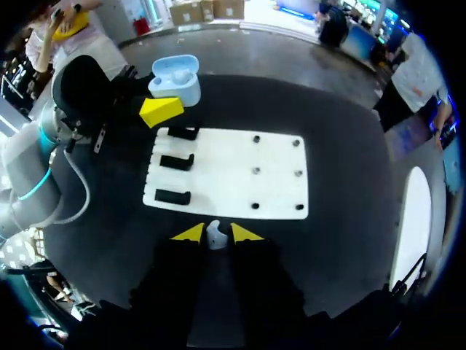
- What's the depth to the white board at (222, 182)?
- Approx. 26.0 cm
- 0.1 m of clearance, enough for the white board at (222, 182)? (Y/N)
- N
